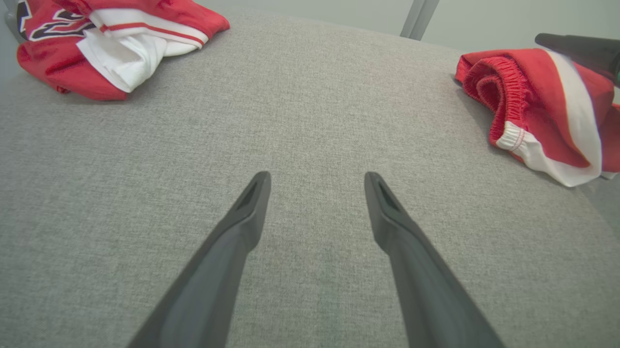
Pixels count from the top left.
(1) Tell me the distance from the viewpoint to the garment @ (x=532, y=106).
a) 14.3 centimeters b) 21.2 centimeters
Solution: b)
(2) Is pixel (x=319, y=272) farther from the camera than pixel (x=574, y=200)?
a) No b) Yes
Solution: a)
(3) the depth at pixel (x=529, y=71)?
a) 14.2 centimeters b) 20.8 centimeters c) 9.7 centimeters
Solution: b)
